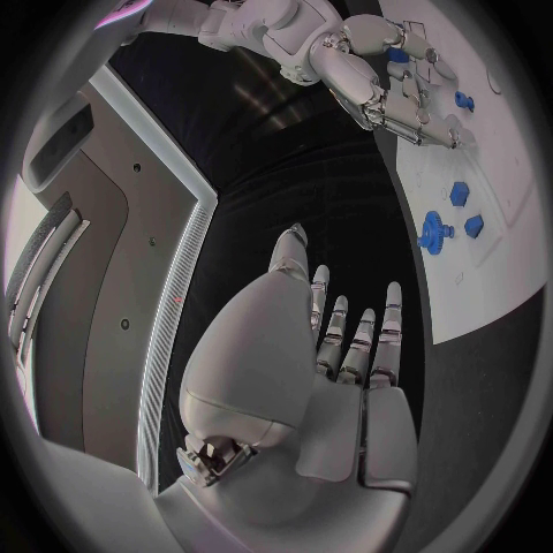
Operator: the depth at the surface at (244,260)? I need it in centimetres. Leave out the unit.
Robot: 110.2
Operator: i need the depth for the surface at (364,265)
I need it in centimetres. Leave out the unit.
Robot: 64.4
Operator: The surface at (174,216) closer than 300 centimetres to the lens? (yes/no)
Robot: Yes.
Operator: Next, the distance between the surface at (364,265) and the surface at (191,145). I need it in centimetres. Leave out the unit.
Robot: 179.5
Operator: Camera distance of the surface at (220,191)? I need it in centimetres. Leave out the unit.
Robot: 182.1
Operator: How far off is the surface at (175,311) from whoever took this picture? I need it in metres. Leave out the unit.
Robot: 1.337
